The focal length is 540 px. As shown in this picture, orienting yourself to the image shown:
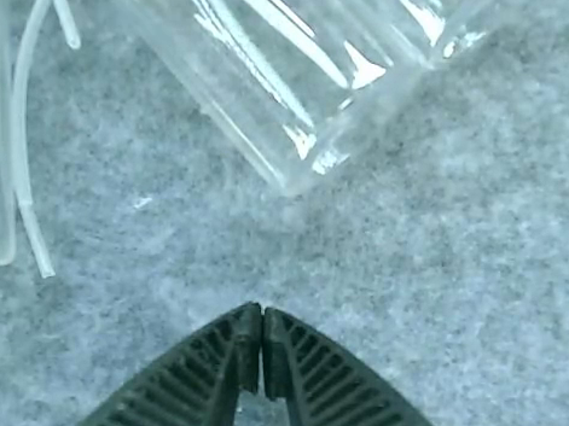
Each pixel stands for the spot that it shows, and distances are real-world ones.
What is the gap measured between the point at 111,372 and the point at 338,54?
0.10 metres

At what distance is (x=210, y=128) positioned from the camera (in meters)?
0.14

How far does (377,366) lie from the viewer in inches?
5.15

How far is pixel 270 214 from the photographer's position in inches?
5.49

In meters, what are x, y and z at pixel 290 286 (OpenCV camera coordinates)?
(0.002, 0.018, 0.136)

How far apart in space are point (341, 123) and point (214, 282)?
5.2cm

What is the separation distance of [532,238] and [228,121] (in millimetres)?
82

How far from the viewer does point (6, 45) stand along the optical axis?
155 millimetres

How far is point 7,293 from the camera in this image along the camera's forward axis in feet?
0.47

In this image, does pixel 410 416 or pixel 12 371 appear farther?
pixel 12 371

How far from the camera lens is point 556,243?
130 millimetres

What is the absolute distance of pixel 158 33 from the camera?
0.494 feet

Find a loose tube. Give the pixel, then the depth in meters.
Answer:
(23, 134), 0.150 meters

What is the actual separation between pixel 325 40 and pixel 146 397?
0.323 ft

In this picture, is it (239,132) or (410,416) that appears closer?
(410,416)

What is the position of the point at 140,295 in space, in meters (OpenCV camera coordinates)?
(-0.037, 0.021, 0.140)

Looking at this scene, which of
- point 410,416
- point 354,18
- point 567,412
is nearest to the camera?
point 410,416

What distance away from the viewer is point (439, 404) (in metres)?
0.13
